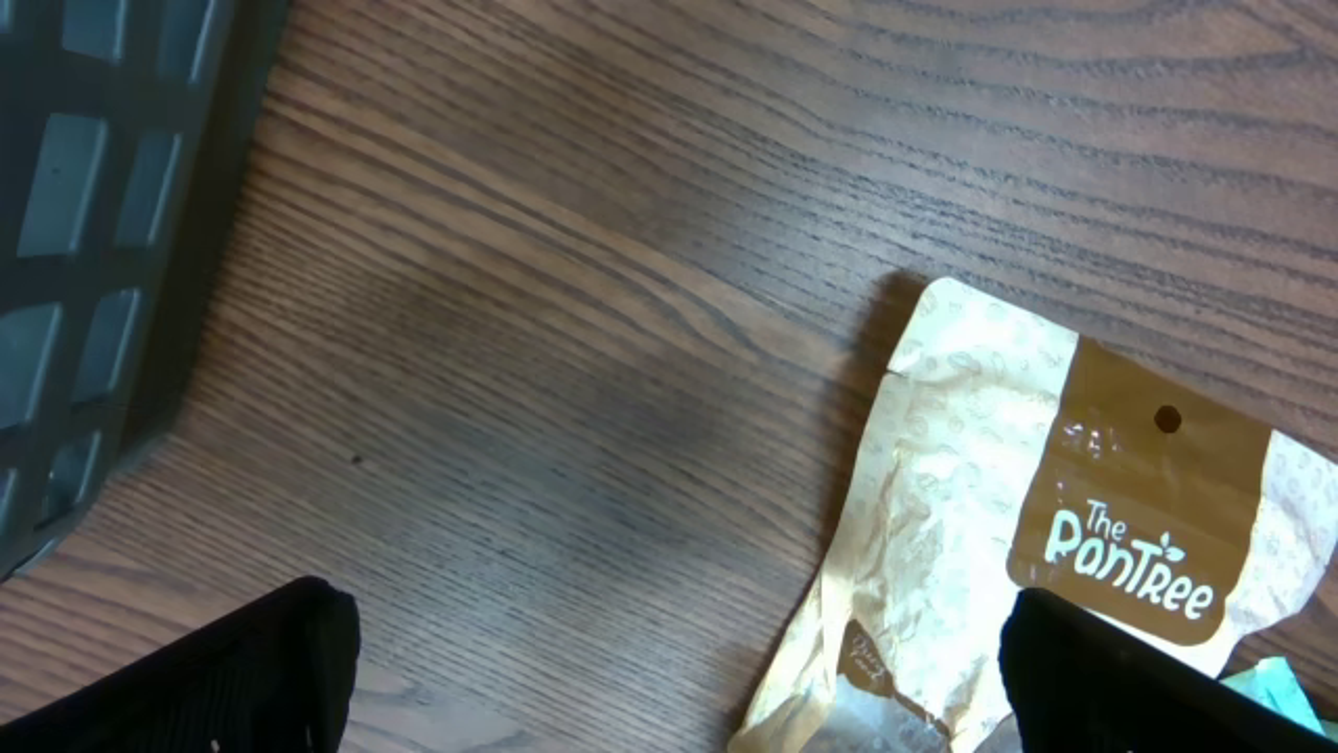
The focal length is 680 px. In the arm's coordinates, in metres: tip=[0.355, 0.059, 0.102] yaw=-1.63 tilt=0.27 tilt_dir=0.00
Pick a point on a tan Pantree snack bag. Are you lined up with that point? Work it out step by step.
Tan Pantree snack bag: at (1056, 473)
Where the gripper would land: (675, 421)
Offset right in the picture ≈ 0.097 m
Offset up in the picture ≈ -0.003 m
Picture right, in the arm's axes = (cos(yaw), sin(yaw)) = (cos(-1.63), sin(-1.63)) = (-0.059, -0.998)
Picture up, in the arm's axes = (-sin(yaw), cos(yaw)) = (0.998, -0.059)
Move = offset right · picture right + offset up · picture up = 0.097 · (-0.059, -0.998) + (-0.003) · (0.998, -0.059) = (-0.009, -0.097) m
Target = tip + move = (0.355, 0.059) + (-0.009, -0.097) = (0.346, -0.038) m
Distance to move = √((-0.009)² + (-0.097)²) = 0.097 m
Lined up (within 0.02 m)? 0.097 ≥ 0.02, so no
